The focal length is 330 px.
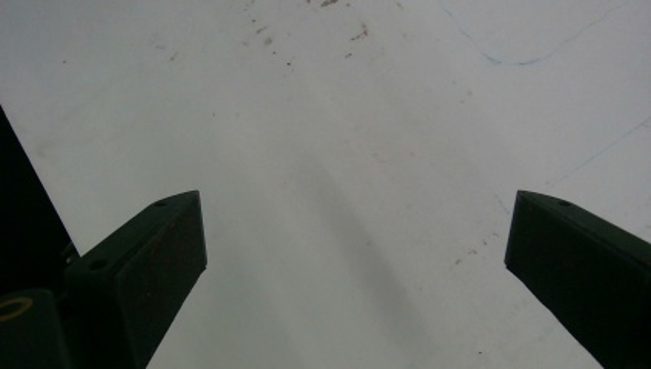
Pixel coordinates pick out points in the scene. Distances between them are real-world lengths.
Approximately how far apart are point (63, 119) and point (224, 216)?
0.136m

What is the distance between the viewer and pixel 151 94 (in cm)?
23.2

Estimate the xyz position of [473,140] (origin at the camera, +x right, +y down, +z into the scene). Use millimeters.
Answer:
(98, -28, 219)

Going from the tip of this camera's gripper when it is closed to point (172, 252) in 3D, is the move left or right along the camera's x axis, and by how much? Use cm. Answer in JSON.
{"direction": "left", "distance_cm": 4.3}

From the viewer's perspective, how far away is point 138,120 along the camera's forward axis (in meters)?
0.230

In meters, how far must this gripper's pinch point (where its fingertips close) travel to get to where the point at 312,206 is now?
0.107

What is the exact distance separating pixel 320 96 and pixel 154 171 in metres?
0.123

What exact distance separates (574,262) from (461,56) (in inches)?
7.46

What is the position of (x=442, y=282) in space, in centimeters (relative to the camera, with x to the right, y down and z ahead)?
(7.4, 6.2, 20.9)

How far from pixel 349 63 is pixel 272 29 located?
0.196 ft

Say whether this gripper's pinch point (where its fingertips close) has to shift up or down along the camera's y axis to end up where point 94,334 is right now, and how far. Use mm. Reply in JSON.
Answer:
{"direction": "down", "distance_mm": 19}

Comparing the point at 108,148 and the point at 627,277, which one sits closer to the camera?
the point at 627,277

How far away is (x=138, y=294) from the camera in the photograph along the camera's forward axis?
6.1 centimetres

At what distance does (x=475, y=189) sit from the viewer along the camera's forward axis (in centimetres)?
21.5

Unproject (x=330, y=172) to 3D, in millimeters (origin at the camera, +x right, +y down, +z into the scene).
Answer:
(4, -7, 220)

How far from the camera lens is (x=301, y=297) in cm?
21.1

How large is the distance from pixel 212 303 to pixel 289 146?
113mm

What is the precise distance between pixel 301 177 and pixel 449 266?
110 mm

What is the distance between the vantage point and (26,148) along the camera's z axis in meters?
0.231

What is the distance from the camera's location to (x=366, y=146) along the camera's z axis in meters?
0.222

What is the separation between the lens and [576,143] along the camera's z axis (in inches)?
8.52

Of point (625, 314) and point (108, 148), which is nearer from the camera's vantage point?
point (625, 314)

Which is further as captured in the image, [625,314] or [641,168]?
[641,168]

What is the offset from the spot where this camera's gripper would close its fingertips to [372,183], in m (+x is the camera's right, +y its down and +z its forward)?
(0.022, -0.007, 0.106)

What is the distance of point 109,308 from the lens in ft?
0.184
